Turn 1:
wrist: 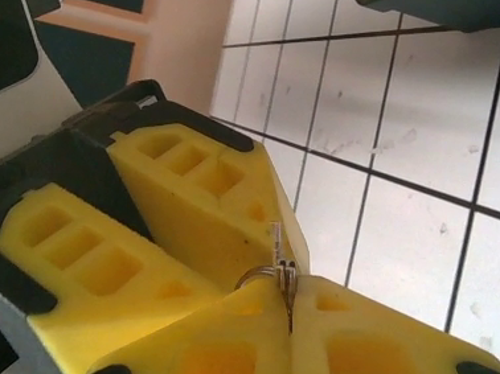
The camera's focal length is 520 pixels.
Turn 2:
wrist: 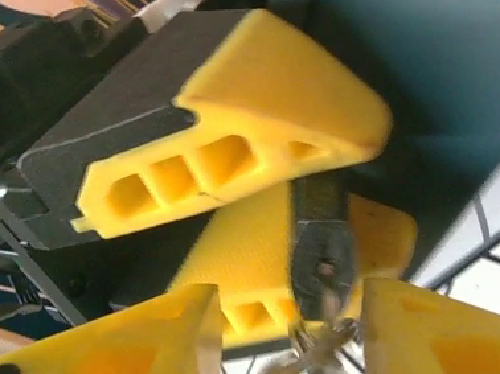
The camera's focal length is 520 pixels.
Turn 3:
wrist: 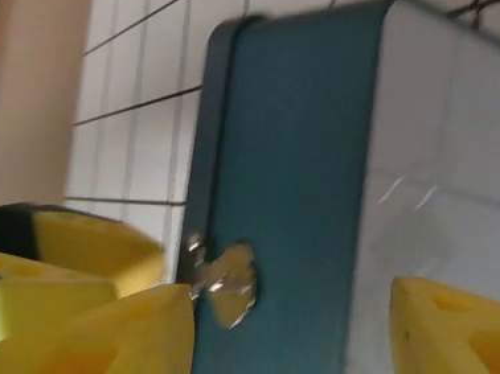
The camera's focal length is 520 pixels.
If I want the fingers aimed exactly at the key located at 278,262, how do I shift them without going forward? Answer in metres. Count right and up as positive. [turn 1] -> [-0.002, 0.004]
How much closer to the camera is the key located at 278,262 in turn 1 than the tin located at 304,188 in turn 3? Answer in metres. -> 0.041
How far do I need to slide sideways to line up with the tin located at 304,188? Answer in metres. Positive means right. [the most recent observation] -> 0.005
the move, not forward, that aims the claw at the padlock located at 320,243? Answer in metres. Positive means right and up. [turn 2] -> [0.006, 0.007]
